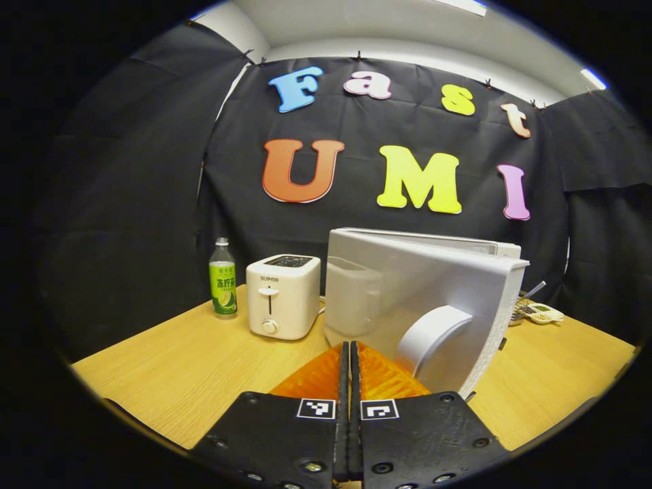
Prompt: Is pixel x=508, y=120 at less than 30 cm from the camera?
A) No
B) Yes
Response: A)

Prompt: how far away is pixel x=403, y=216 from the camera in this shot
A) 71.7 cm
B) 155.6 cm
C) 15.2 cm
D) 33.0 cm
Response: A)

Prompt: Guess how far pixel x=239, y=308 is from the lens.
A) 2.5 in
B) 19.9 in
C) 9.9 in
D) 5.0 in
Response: B)

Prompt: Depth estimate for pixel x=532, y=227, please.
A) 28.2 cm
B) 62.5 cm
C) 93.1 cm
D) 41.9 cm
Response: B)

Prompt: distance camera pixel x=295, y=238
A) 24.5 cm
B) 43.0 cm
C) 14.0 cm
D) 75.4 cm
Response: D)

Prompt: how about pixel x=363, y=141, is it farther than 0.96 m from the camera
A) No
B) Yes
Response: A)

